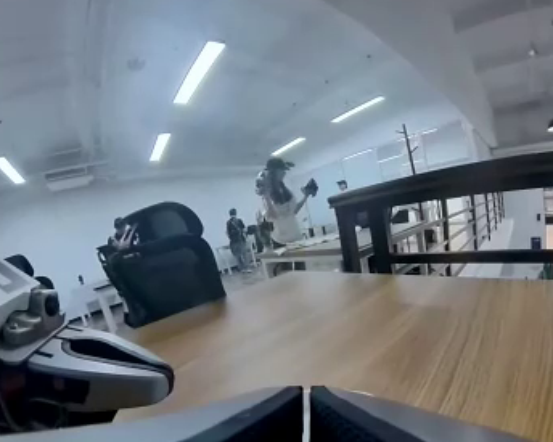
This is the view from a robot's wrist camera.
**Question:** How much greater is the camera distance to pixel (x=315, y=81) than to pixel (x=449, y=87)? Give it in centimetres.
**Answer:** 243 cm

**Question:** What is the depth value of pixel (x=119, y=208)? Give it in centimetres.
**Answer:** 540 cm

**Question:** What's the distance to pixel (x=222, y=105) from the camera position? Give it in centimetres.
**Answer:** 510 cm

